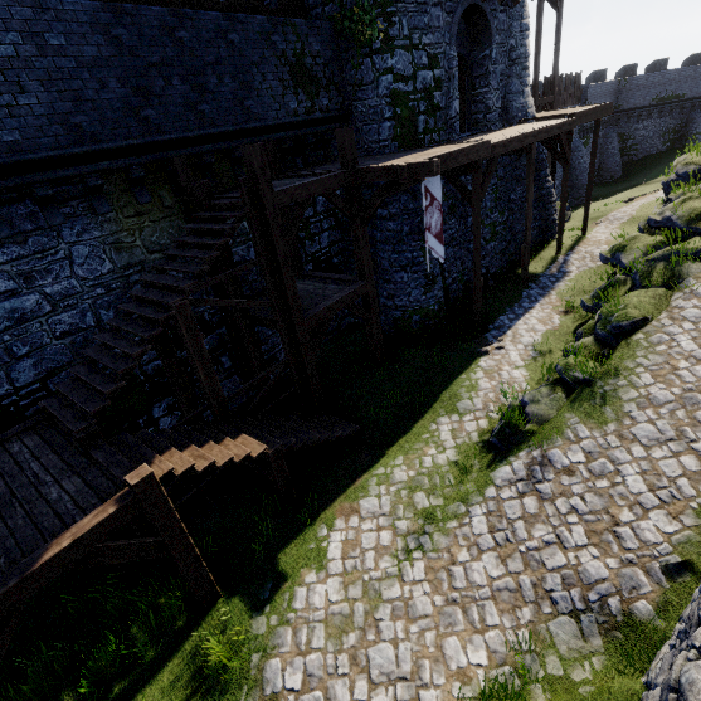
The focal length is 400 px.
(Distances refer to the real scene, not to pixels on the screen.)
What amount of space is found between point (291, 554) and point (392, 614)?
221 centimetres

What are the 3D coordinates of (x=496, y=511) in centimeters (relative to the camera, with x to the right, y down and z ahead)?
(277, 305, 757)

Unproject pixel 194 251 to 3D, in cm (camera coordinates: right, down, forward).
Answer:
(-333, -213, 869)

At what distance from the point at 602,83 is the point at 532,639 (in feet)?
141

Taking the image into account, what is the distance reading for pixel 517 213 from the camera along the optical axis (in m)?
19.0

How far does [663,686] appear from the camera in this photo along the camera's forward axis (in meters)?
3.50

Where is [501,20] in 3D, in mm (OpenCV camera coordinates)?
(6019, -13091, 15938)

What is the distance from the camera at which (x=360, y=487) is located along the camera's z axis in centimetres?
895

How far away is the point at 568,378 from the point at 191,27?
12.3 m

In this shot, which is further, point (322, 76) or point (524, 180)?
point (524, 180)

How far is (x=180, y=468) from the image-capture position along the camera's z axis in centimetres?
664

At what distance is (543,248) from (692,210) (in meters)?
7.37

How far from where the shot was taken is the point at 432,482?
873 centimetres

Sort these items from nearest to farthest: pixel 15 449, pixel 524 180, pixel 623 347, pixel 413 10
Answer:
pixel 15 449 < pixel 623 347 < pixel 413 10 < pixel 524 180

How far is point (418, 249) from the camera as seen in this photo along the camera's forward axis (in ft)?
44.9

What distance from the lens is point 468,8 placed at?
14.8 meters

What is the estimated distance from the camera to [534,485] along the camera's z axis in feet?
25.2

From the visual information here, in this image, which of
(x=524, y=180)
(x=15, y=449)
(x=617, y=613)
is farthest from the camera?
(x=524, y=180)

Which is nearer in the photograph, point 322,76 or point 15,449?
point 15,449

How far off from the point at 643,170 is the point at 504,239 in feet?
99.6

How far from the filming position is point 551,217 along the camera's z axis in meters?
20.6

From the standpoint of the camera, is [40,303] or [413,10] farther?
[413,10]

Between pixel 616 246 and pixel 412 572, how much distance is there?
45.1ft
